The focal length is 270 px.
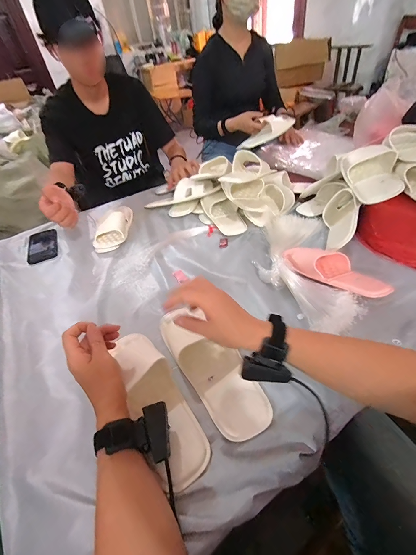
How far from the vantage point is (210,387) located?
44.0 centimetres

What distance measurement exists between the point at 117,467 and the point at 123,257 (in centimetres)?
51.1

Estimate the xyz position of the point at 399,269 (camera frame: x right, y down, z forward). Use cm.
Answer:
(42.8, -1.7, 60.3)

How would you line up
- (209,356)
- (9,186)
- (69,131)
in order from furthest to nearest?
(9,186) → (69,131) → (209,356)

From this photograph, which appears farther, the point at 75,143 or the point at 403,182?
the point at 75,143

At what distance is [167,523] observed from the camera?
30.6 centimetres

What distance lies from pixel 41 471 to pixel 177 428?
19.4 cm

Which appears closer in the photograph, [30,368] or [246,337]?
[246,337]

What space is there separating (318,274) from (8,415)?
24.37 inches

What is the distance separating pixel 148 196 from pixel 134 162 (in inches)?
10.96

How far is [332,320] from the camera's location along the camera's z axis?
49.3 cm

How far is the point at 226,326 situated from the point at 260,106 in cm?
137.8

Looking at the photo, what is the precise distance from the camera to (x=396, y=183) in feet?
1.950

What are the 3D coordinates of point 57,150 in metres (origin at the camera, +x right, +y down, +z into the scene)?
(-0.594, -0.502, 1.065)

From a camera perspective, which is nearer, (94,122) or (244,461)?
(244,461)

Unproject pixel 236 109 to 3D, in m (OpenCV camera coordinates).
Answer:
(0.152, -0.884, 1.423)

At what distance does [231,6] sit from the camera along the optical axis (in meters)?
1.065

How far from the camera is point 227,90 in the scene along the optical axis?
54.25 inches

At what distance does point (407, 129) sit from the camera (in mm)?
705

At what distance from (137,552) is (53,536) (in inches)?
5.21

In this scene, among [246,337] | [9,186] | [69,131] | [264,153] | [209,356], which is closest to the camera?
[246,337]

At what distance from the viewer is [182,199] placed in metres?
0.849

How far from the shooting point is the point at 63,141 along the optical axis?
105.4 cm
